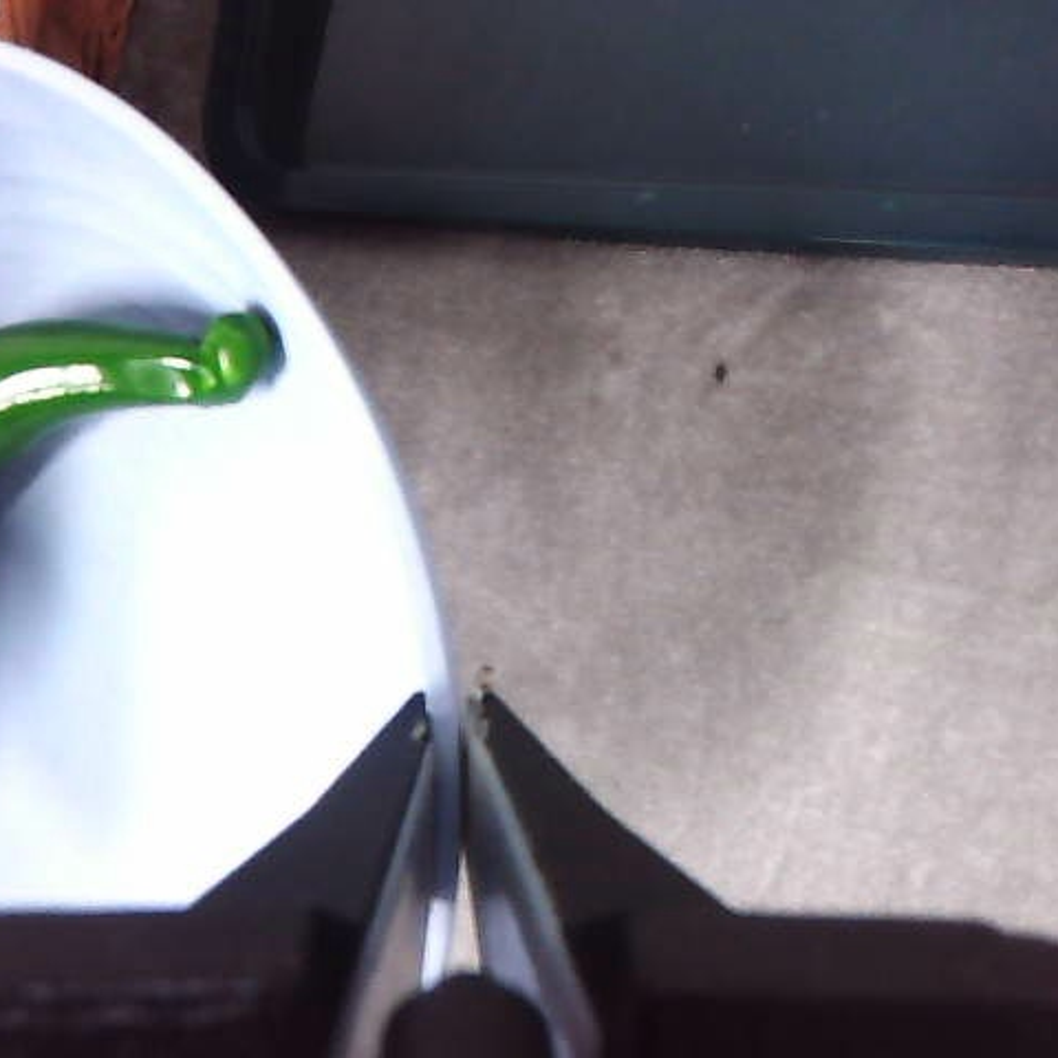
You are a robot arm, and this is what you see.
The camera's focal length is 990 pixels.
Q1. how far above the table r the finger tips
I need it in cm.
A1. approximately 10.7 cm

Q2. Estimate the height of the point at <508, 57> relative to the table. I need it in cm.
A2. approximately 0.0 cm

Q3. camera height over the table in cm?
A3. approximately 21.6 cm

